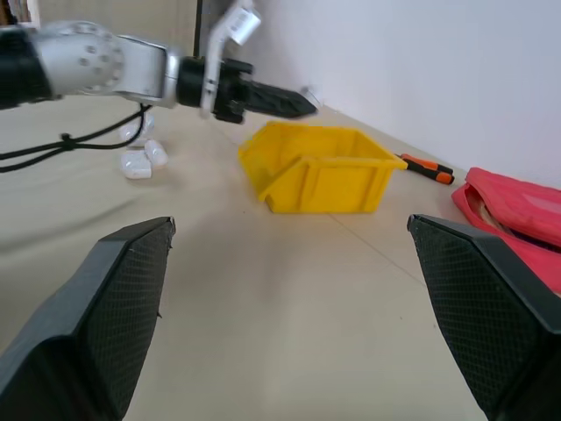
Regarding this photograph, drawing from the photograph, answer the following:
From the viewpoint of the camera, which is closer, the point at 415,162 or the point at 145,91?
the point at 145,91

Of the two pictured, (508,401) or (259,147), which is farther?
(259,147)

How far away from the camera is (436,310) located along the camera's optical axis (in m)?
0.086

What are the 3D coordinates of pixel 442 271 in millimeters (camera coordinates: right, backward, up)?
(40, -83, -15)

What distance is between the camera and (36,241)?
0.294m

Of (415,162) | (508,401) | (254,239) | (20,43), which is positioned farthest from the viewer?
(415,162)

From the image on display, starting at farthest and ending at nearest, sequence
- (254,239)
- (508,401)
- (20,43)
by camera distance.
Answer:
1. (254,239)
2. (20,43)
3. (508,401)

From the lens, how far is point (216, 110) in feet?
1.105

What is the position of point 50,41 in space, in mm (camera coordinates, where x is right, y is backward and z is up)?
(-167, -255, 125)

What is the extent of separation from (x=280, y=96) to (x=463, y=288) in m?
0.294

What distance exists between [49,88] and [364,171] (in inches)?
12.55

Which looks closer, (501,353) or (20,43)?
(501,353)

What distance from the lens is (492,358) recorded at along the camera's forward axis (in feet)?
0.216

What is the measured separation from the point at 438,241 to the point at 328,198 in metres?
0.342

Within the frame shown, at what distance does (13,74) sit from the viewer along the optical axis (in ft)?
0.818

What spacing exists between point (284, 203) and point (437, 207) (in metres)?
0.284

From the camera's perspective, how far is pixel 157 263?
88 millimetres

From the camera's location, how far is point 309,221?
42.2 centimetres

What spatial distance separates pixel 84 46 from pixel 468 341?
308 mm

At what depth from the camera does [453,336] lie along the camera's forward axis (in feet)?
0.256

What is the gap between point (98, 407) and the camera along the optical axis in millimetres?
62

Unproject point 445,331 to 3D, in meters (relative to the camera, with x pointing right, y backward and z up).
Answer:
(0.040, -0.081, -0.029)

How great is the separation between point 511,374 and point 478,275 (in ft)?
0.060
